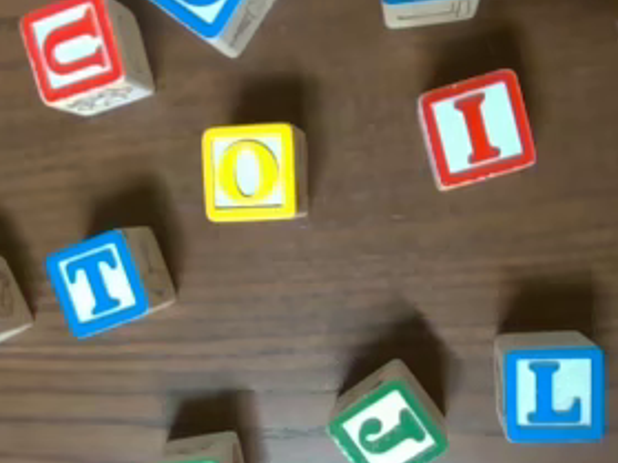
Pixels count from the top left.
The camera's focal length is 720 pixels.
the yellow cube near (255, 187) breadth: 0.033 m
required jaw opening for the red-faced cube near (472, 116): 0.030 m
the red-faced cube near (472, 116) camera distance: 0.216 m
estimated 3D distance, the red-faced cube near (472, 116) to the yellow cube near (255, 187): 0.070 m
